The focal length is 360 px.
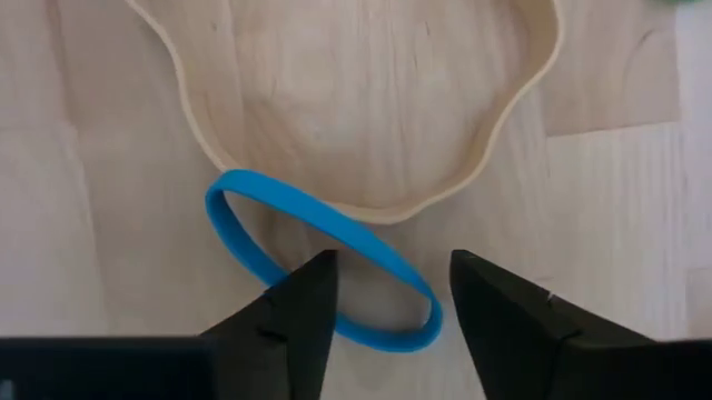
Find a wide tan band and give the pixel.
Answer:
(378, 167)

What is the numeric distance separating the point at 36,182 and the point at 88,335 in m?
0.046

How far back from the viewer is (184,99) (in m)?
0.099

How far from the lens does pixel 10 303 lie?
10.1 centimetres

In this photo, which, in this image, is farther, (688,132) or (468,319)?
(688,132)

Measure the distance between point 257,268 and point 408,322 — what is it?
0.162 feet

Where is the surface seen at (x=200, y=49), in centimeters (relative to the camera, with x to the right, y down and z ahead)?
(-4.5, -4.4, 10.3)

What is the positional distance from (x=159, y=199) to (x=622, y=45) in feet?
0.495

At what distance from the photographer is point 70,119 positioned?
100 millimetres

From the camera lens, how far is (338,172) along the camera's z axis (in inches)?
4.26

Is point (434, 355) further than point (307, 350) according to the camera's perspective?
Yes

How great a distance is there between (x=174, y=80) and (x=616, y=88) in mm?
137

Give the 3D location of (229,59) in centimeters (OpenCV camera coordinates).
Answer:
(-3.7, -4.1, 10.3)

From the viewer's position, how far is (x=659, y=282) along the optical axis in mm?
120

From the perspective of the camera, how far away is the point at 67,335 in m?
0.103

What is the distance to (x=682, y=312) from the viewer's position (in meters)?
0.121

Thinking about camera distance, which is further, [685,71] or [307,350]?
[685,71]

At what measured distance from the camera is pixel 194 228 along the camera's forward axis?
0.345 feet

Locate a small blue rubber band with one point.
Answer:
(354, 236)
